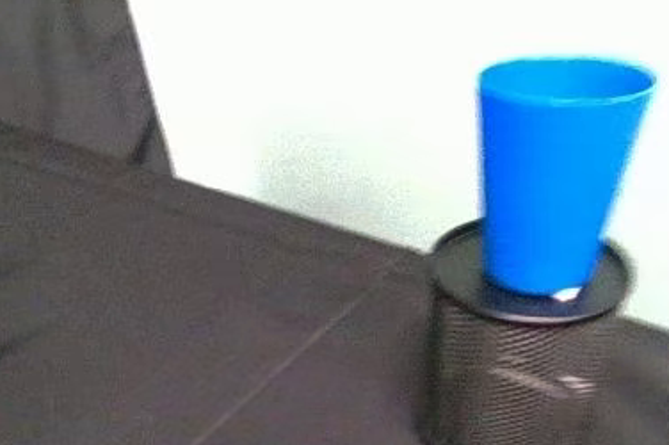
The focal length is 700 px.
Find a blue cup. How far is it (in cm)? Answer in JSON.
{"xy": [559, 116], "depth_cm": 23.8}
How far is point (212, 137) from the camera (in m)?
1.03
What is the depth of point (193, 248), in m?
0.54
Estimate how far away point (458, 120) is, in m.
0.74
